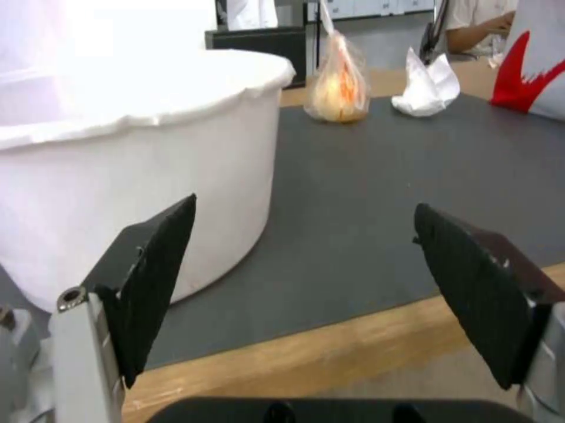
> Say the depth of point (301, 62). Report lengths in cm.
61.5 cm.
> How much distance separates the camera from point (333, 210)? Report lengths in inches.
9.7 in.
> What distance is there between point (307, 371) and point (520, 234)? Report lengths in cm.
18.1 cm.
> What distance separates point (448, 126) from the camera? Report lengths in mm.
398 mm.
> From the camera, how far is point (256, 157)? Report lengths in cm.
17.4 cm.
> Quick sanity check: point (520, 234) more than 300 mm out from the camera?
No.
